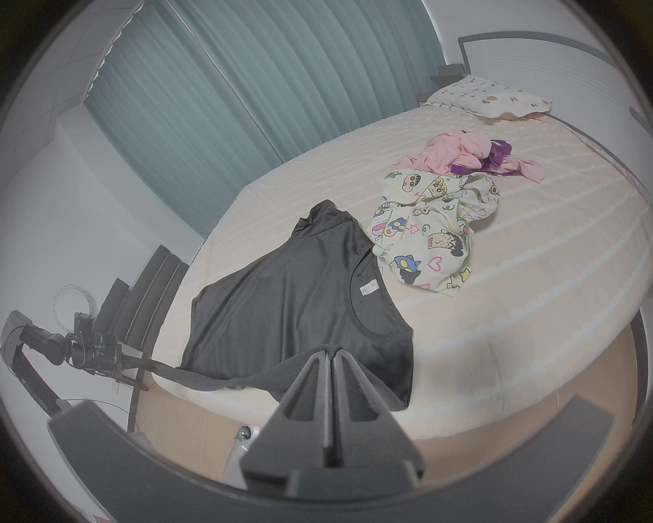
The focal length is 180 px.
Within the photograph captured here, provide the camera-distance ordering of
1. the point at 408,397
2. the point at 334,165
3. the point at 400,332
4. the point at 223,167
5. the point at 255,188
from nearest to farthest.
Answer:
the point at 408,397 < the point at 400,332 < the point at 334,165 < the point at 255,188 < the point at 223,167

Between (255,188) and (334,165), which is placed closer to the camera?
(334,165)

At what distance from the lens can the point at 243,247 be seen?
618 mm

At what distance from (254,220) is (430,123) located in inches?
37.13

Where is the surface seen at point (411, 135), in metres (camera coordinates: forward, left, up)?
(0.610, -0.362, 0.542)

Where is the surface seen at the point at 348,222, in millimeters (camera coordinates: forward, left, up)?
(409, -53, 92)

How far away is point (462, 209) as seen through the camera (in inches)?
9.44

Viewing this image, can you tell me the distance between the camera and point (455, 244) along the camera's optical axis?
0.681 ft

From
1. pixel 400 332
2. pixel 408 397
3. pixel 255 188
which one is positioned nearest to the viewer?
pixel 408 397

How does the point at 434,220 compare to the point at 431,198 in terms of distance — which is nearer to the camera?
the point at 434,220

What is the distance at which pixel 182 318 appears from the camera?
54.2cm

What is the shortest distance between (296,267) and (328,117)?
4.806ft

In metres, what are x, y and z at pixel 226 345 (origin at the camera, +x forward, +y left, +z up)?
(0.353, 0.232, -0.193)

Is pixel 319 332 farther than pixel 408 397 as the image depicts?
Yes

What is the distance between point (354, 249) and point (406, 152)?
0.457 meters

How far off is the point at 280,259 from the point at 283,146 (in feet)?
4.732

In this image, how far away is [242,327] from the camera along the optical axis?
0.367 metres

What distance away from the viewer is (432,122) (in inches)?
24.43

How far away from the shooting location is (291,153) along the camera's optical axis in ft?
4.792

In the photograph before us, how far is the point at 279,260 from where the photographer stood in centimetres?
45.3

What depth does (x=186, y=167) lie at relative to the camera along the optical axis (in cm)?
147.2

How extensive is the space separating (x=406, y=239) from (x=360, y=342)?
0.181 meters

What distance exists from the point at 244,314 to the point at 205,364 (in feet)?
0.549
